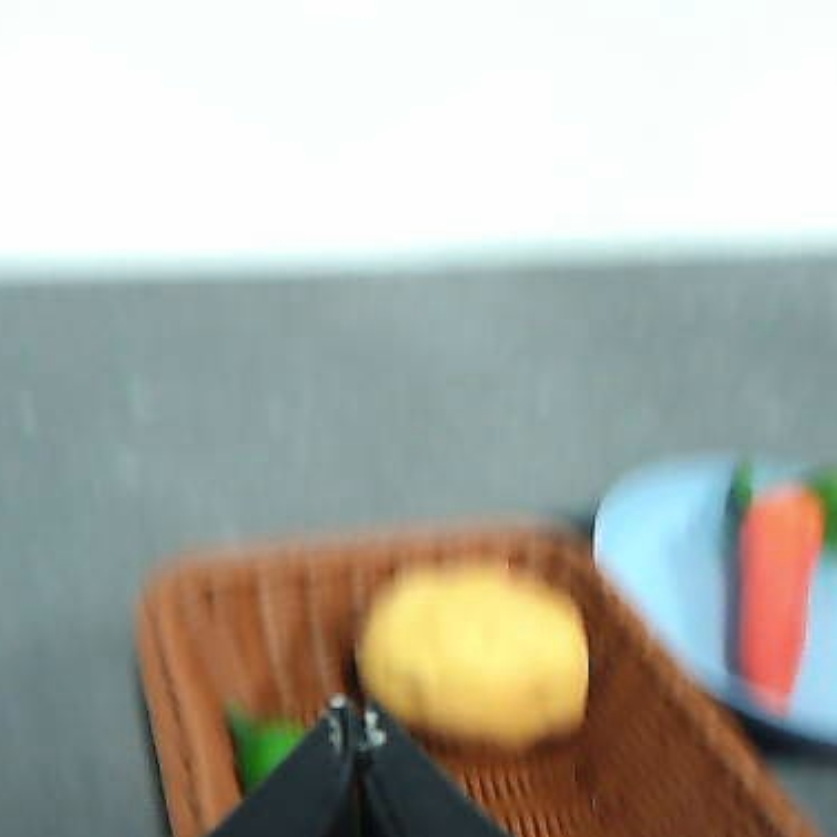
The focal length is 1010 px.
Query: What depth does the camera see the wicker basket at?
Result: 36.2 centimetres
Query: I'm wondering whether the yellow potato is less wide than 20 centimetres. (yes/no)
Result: yes
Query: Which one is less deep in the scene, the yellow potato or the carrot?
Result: the yellow potato
